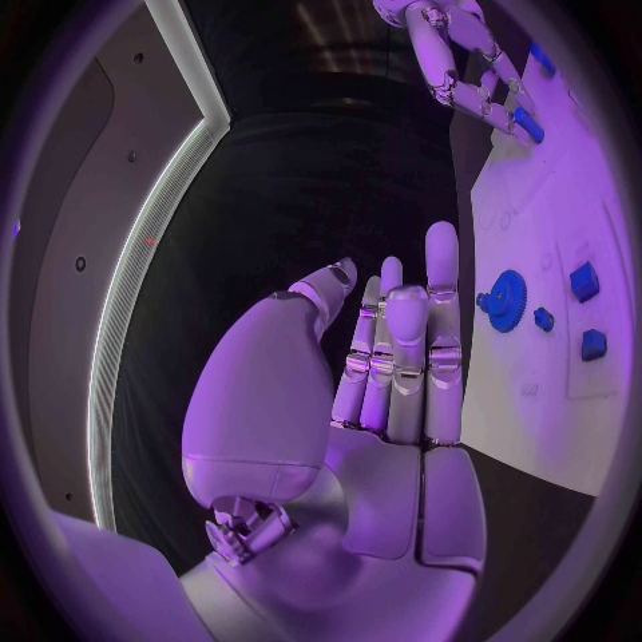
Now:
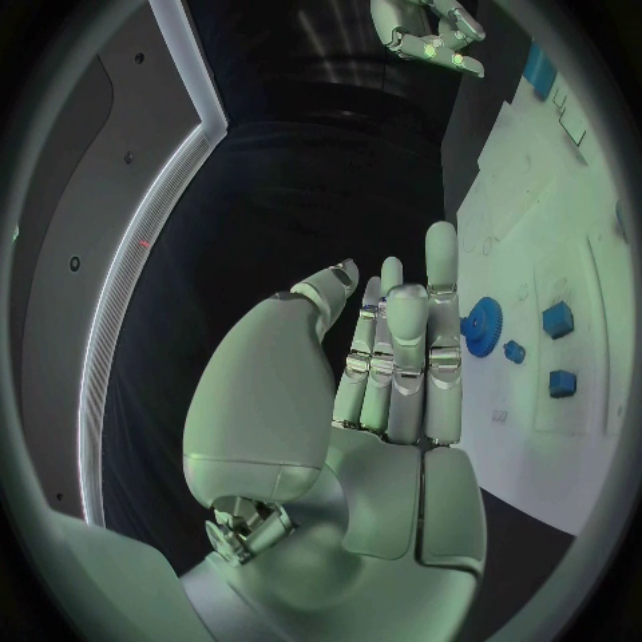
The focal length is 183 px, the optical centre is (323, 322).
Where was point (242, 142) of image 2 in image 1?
[246, 135]
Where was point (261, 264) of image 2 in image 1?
[269, 254]
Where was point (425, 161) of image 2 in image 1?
[432, 146]
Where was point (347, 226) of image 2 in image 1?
[355, 213]
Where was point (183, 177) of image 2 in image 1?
[187, 173]
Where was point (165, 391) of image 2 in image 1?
[173, 386]
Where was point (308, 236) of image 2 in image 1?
[316, 223]
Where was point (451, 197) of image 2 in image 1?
[463, 177]
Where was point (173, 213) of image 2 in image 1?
[177, 209]
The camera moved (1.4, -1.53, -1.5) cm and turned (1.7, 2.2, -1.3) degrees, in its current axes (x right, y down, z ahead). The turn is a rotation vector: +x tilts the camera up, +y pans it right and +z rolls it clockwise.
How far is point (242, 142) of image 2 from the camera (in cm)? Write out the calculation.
In image 1: (246, 135)
Lens distortion: too large to triangulate
Depth ~ 108.7 cm
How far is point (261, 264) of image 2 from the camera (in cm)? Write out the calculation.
In image 1: (269, 254)
Lens distortion: too large to triangulate
Depth ~ 76.7 cm
